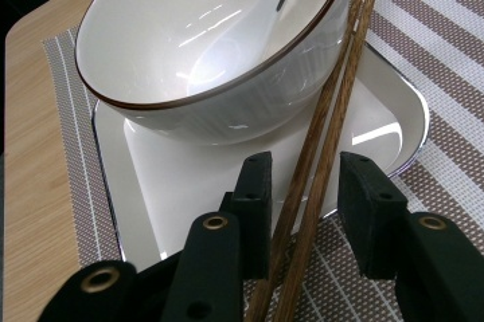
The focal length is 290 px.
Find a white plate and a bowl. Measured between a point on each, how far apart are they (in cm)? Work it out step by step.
White plate: at (171, 177), depth ≈ 16.3 cm
Bowl: at (209, 69), depth ≈ 15.8 cm
Offset in the image plane ≈ 6.4 cm
Depth offset = 16.3 - 15.8 = 0.5 cm
Straight-line distance = √(offset in the image plane² + depth offset²) = √(6.4² + 0.5²) = 6.4 cm
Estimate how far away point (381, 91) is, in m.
0.15
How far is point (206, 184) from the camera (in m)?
0.15
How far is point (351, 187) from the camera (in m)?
0.09
